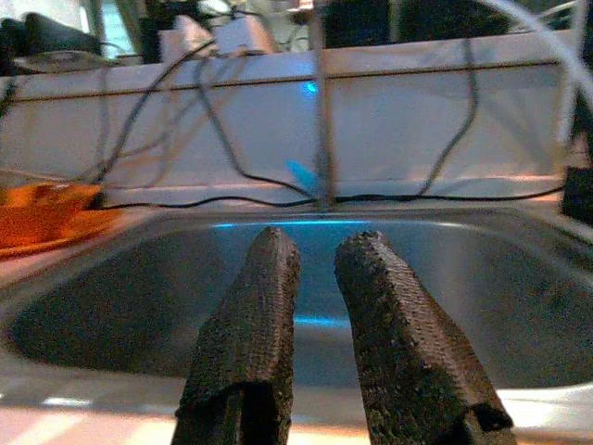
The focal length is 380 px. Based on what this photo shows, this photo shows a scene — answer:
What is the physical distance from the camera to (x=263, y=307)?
6.8 centimetres

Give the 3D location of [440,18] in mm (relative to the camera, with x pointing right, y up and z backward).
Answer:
(215, 299, -549)

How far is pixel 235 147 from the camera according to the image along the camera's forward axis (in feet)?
1.982

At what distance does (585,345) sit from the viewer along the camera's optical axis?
10.71 inches

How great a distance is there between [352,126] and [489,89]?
0.663 feet

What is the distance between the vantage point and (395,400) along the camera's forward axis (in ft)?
0.212

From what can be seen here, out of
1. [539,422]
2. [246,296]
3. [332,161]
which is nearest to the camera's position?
[246,296]

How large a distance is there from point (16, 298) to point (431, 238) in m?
0.447

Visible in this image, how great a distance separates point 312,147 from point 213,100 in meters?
0.173

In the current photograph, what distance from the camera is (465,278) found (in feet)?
1.502

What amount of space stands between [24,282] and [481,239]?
1.573 ft

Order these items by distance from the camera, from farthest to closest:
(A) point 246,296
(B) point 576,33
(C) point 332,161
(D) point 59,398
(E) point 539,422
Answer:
1. (C) point 332,161
2. (B) point 576,33
3. (D) point 59,398
4. (E) point 539,422
5. (A) point 246,296

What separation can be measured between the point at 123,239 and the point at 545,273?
1.526 feet

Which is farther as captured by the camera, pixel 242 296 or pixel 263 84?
pixel 263 84

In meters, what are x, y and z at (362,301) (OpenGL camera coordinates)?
(0.015, -0.019, -0.085)

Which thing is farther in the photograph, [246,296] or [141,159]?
[141,159]

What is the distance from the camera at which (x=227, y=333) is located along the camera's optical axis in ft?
0.212

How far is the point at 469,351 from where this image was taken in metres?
0.063

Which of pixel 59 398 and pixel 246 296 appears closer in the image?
pixel 246 296

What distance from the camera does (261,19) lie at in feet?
1.857

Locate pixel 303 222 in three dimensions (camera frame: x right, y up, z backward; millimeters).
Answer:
(10, -5, -522)

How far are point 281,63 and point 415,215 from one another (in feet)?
0.972

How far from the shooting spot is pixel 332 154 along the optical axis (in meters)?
0.549
